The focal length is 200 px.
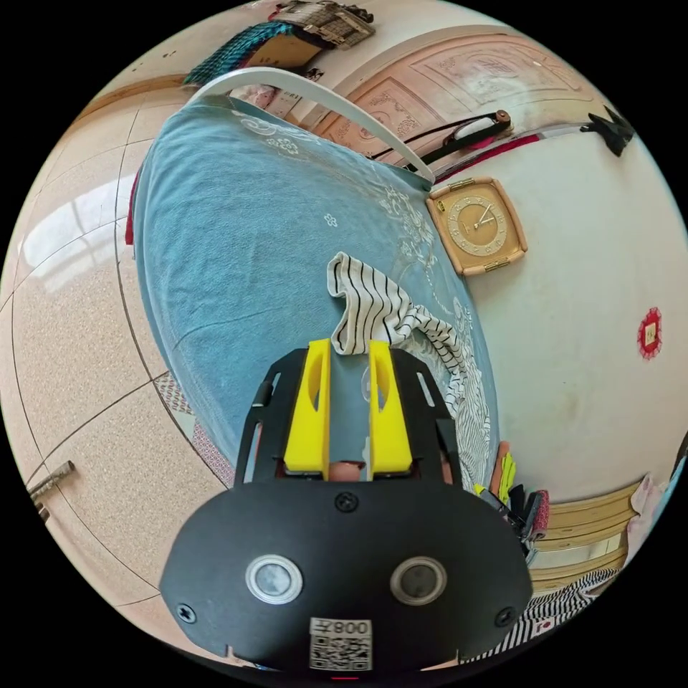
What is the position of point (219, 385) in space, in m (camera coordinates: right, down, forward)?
(-0.098, 0.026, 0.136)

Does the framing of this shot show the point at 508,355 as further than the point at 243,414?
Yes

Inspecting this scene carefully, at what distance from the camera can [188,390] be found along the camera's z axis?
12.5 centimetres

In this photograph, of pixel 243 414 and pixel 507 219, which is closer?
pixel 243 414

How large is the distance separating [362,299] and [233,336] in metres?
0.145

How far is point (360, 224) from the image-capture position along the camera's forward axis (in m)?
0.314

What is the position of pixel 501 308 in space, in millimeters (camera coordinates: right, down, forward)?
(781, -217, 833)

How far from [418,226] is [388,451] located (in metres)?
0.681

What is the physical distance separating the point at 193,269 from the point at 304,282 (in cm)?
11.4

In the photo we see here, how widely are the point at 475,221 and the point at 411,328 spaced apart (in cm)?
78.5

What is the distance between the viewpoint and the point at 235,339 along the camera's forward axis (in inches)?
5.93

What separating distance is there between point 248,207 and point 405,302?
25.3 cm

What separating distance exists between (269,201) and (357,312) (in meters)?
0.170

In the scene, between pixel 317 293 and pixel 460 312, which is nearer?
pixel 317 293

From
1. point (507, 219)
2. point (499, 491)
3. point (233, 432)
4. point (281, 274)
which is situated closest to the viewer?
point (233, 432)

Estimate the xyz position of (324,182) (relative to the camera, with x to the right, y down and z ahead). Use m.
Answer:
(-0.038, -0.278, 0.262)

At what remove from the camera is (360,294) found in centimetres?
23.1

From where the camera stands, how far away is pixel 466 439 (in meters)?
0.523

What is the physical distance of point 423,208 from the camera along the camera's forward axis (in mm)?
654

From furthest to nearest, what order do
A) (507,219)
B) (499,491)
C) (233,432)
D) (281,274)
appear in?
(499,491), (507,219), (281,274), (233,432)

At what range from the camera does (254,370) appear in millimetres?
158

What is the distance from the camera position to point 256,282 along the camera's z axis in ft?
0.553

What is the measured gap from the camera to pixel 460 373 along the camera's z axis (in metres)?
0.489
